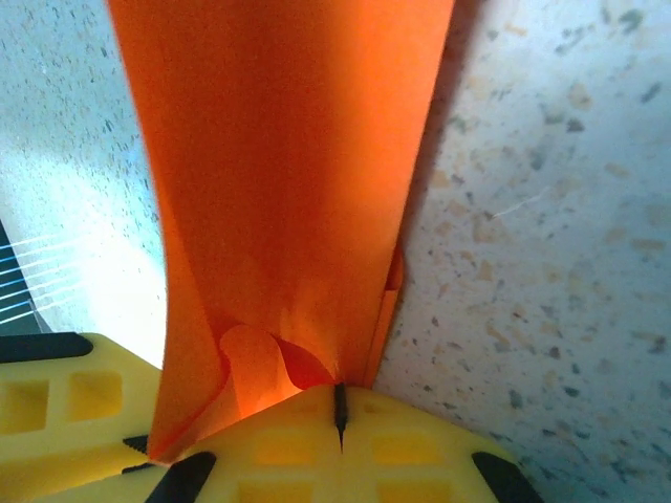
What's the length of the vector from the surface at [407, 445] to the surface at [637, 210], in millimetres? 49 mm.
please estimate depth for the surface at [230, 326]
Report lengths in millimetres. 89 mm.
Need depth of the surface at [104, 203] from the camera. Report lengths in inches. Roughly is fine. 7 in.
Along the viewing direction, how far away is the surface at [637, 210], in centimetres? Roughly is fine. 4 cm.
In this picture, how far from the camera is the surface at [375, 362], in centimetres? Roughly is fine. 8 cm.
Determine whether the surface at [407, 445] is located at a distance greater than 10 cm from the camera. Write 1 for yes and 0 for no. 0
